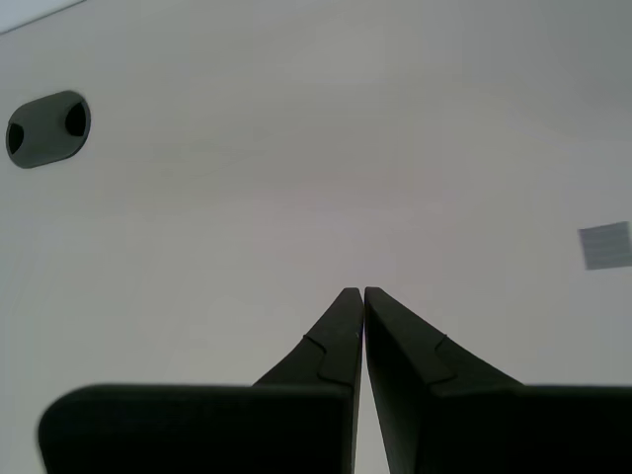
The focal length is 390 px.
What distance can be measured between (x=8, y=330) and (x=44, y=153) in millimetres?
161

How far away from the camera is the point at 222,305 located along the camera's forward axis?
0.28 m

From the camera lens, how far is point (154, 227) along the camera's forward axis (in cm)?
30.1

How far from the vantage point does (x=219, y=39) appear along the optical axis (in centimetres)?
28.8

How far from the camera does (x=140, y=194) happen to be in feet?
1.00

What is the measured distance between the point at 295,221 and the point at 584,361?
7.36 inches

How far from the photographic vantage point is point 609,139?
0.677 feet

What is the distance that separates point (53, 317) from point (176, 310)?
124mm

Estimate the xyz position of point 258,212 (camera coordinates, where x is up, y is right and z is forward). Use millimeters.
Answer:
(20, -47, 274)

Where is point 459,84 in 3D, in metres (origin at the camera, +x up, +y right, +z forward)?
(0.094, 0.082, 0.232)

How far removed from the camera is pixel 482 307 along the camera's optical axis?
0.23 meters

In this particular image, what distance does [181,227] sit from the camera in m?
0.29

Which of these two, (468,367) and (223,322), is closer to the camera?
(468,367)

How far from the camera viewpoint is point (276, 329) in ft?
0.88

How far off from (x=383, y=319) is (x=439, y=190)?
0.558 ft

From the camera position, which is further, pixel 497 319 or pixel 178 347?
pixel 178 347

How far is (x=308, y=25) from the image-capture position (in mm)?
265

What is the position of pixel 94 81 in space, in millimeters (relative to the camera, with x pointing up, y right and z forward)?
(135, -196, 326)

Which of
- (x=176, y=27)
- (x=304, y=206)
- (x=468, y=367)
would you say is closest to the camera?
(x=468, y=367)

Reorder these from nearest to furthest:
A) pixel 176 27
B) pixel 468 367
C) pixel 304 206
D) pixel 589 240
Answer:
pixel 468 367, pixel 589 240, pixel 304 206, pixel 176 27

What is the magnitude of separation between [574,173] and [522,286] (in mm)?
68

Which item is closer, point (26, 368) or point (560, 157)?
point (560, 157)

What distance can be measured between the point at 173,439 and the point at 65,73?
40.6 centimetres
